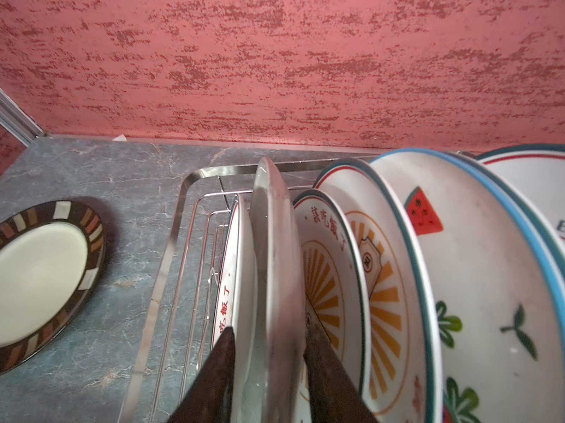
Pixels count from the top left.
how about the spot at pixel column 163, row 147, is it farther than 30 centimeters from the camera Yes
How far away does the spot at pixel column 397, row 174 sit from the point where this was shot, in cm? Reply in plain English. The camera is separated from the spot at pixel column 397, row 174 by 18.0 centimeters.
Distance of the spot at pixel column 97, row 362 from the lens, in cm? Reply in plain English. The depth of the spot at pixel column 97, row 362 is 26.3 centimeters.
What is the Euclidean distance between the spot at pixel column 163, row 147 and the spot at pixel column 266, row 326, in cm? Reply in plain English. The spot at pixel column 163, row 147 and the spot at pixel column 266, row 326 sit about 44.8 centimeters from each other.
